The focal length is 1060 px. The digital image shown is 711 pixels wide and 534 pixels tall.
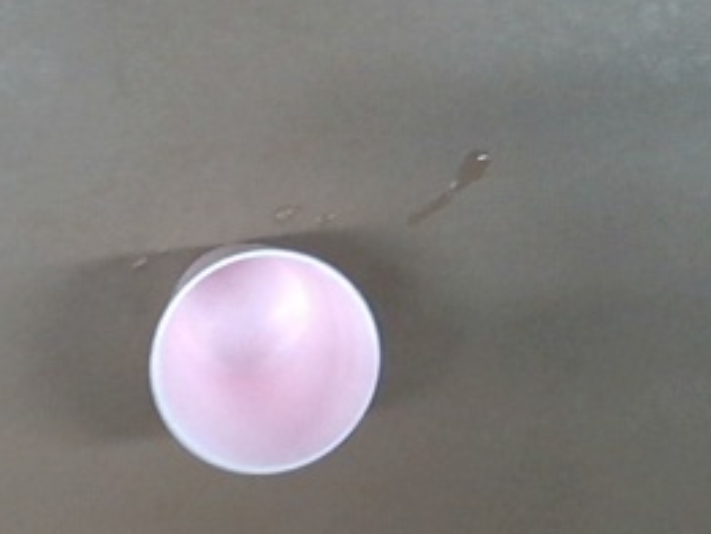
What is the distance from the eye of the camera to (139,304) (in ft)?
1.376

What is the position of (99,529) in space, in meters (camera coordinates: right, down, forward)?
(-0.109, 0.113, 0.433)

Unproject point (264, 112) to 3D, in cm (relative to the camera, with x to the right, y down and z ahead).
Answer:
(-3.6, -5.9, 41.6)

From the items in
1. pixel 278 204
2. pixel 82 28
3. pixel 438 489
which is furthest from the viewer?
pixel 438 489

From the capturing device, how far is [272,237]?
1.398 ft

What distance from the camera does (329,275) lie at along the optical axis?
368 millimetres

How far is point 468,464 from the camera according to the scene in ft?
1.513

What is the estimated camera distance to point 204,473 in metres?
0.438

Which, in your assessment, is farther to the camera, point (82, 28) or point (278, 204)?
point (278, 204)

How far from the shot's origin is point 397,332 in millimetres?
444

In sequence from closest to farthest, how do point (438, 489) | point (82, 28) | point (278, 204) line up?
point (82, 28), point (278, 204), point (438, 489)

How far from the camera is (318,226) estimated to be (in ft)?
1.406

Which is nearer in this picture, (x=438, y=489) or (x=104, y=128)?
(x=104, y=128)

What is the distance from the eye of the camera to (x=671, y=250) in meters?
0.460

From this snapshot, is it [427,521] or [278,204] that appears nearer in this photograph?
[278,204]

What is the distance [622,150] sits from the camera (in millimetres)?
448

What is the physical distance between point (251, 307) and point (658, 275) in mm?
170

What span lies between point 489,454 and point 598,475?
0.051 metres

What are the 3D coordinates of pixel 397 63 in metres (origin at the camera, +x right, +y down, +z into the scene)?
(0.015, -0.077, 0.423)

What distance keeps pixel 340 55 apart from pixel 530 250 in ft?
0.365

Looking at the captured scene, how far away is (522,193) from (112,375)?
0.181 metres

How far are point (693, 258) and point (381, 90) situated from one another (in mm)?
150

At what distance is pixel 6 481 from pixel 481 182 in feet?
0.756
